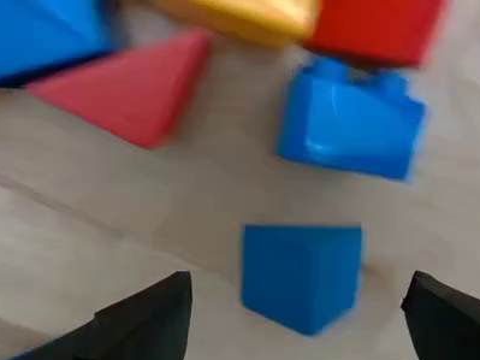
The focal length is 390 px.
- In the frame, is the red wedge seen at (126, 88) left or right of the gripper jaws?
= left
- Which direction, right or left, gets the small blue block seen at (300, 276) over to the red wedge seen at (126, 88)?
= left
- Which direction on screen, down or up, brings the red wedge seen at (126, 88) to the small blue block seen at (300, 276)?
= down
